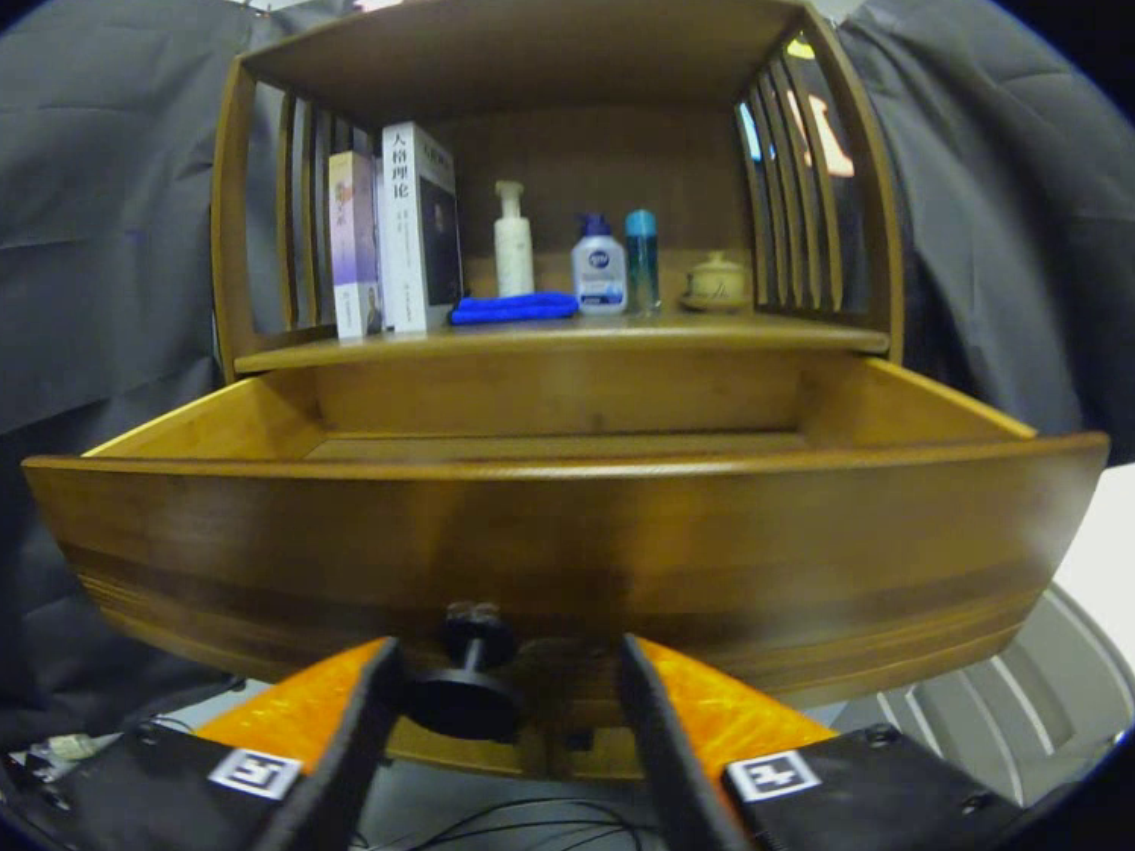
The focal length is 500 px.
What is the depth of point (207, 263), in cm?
76.3
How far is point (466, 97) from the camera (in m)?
0.496
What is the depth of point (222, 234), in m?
0.336
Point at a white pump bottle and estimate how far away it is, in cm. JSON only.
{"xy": [513, 241], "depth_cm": 53.3}
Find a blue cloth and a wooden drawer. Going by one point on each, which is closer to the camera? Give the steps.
Blue cloth: pixel (513, 308), depth ≈ 50.3 cm
Wooden drawer: pixel (574, 552), depth ≈ 14.6 cm
Comparison: 14.6 < 50.3
Closer to the camera: wooden drawer
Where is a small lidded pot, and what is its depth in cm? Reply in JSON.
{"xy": [715, 282], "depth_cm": 51.3}
